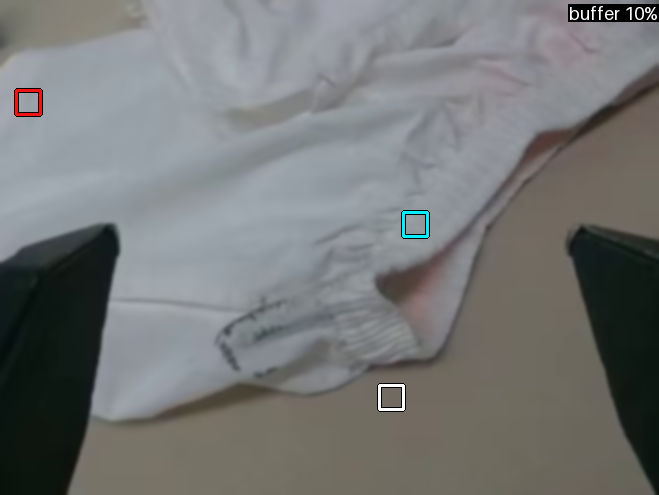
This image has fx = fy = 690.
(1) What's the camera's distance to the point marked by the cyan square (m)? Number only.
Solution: 0.298
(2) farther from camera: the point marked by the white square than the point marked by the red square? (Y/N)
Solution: N.
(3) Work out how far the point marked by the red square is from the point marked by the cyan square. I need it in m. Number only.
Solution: 0.277
